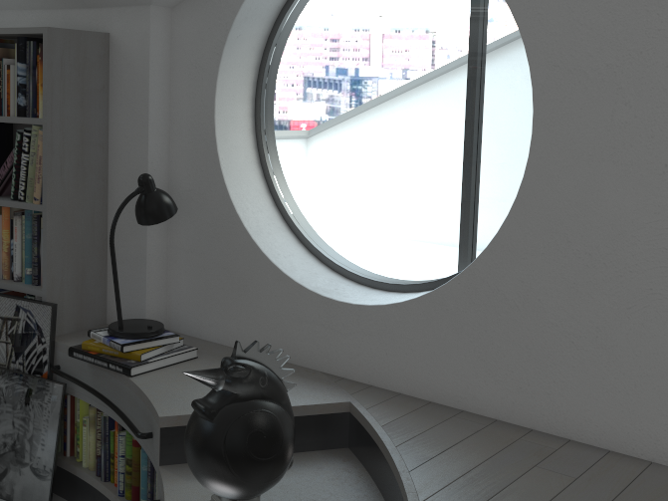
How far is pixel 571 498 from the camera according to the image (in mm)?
2559

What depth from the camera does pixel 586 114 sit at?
2.82 m

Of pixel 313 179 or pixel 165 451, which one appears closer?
pixel 165 451

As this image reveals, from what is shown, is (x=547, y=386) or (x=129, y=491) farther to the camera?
(x=129, y=491)

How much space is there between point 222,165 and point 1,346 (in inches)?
51.2

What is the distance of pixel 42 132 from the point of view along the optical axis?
3.77m

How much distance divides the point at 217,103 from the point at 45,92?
2.43ft

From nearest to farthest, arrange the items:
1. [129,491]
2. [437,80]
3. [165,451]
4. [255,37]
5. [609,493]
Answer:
[609,493] → [165,451] → [129,491] → [255,37] → [437,80]

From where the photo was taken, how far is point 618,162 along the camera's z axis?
278 cm

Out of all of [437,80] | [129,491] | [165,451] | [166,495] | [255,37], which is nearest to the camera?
[166,495]

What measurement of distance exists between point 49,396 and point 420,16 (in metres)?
31.5

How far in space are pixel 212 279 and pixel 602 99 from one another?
1.88m

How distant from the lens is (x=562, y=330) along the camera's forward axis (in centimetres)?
296

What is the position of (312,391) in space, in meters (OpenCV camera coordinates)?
(-0.08, 0.53, 3.35)

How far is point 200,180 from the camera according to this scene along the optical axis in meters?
3.88

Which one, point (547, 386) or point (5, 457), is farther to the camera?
point (5, 457)

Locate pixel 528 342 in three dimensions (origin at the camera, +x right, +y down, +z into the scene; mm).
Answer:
(654, 306, 3042)

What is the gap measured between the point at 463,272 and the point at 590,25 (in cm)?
94

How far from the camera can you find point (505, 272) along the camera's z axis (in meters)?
3.06

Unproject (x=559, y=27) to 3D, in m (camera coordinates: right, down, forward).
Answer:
(0.73, -0.72, 2.83)

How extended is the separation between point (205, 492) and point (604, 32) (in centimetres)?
193

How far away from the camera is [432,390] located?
3.29 m

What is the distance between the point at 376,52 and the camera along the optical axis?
33605 millimetres
